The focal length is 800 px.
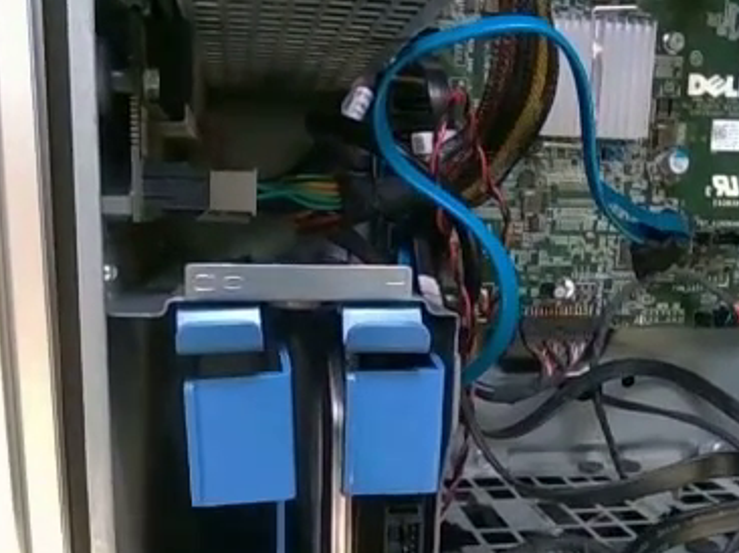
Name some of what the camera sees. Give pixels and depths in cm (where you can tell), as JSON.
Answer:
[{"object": "light-blue flat data cable", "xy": [501, 273]}, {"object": "perforated metal cage", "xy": [596, 525], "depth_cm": 26.3}, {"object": "flat silver-grey disk", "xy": [340, 547], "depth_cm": 16.7}]

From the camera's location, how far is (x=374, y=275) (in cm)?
15.7

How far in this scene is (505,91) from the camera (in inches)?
9.23

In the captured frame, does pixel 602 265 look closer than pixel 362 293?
No

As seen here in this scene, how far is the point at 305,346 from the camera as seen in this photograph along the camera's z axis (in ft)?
0.548

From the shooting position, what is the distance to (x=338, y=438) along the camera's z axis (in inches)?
6.35

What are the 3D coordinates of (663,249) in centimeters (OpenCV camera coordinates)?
(11.3, -1.0, 31.3)

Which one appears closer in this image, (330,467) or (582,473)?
(330,467)

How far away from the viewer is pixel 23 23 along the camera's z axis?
0.926 feet

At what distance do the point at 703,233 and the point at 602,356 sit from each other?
6.1cm

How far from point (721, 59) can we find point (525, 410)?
15.2cm

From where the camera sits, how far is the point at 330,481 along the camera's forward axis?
16.5 cm

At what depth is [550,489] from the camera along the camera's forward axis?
291 millimetres

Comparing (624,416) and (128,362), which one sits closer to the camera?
(128,362)

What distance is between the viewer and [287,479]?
0.157 metres

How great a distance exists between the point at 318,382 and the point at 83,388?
1.95 inches

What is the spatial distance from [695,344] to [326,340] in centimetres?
22.3

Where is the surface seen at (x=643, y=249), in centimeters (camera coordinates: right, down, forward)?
(10.5, -1.0, 31.2)
